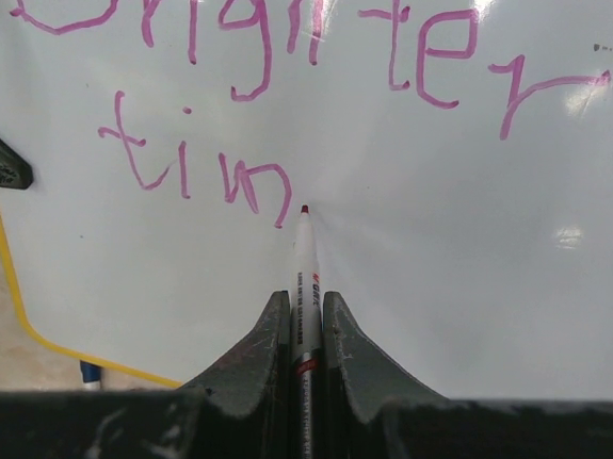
Measure how far point (578, 238) and point (235, 147) are from each other. (in inches) Number only. Answer: 5.7
From point (526, 78), how far is point (89, 280) in inches? Number only. Answer: 9.2
What is the depth value of point (235, 147) in inches? Number only. Answer: 7.6
From this vantage point, how far off is point (526, 78) in inches? Number only. Answer: 6.0
